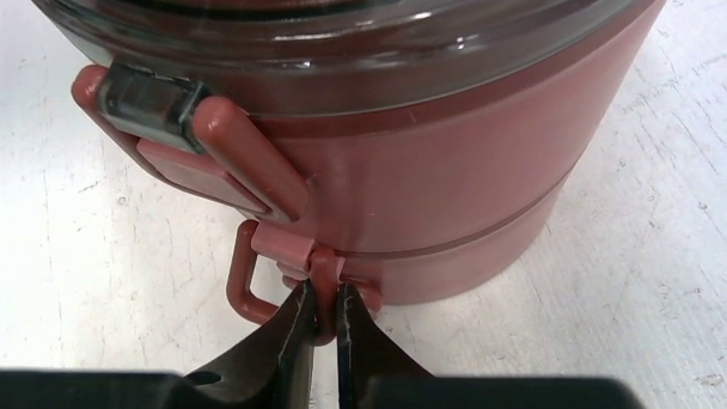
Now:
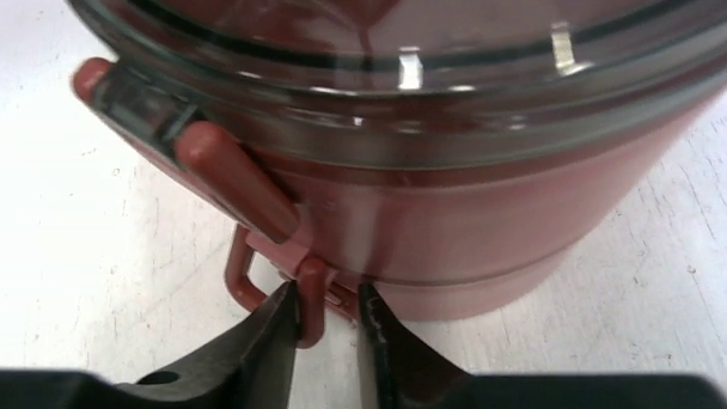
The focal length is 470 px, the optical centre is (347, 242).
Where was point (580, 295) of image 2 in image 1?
[601, 247]
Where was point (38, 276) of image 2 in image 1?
[57, 315]
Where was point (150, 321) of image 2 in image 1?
[178, 340]
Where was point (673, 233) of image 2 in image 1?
[678, 175]
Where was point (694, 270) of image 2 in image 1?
[705, 206]
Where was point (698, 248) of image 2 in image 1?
[705, 184]
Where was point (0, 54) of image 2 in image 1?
out of view
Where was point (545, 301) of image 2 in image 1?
[569, 258]
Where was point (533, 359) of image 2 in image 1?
[568, 314]
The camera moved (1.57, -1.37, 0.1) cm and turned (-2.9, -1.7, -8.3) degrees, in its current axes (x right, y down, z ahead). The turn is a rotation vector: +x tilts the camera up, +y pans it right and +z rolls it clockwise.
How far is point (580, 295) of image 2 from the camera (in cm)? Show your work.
In image 1: (601, 247)
Lens distortion: small
With the camera's turn undone = (601, 247) rotated by (2.9, 1.7, 8.3) degrees = (617, 261)
Shift in x = 617 − 580 = 37 px
Pixels from centre = 617 − 347 = 270 px
Depth = (focal length × move right − pixels from centre × move ahead) ÷ shift = (470 × 1.57 − 270 × 0.1) ÷ 37 = (737.9 − 27) ÷ 37 = 710.9 ÷ 37 = 19.2 cm
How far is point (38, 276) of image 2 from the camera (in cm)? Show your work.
In image 1: (57, 315)
Lens distortion: small
With the camera's turn undone = (57, 315) rotated by (2.9, 1.7, 8.3) degrees = (71, 249)
Shift in x = 71 − 38 = 33 px
Pixels from centre = 71 − 347 = -276 px
Depth = (focal length × move right − pixels from centre × move ahead) ÷ shift = (470 × 1.57 − (-276) × 0.1) ÷ 33 = (737.9 − (-27.6)) ÷ 33 = 765.5 ÷ 33 = 23.2 cm
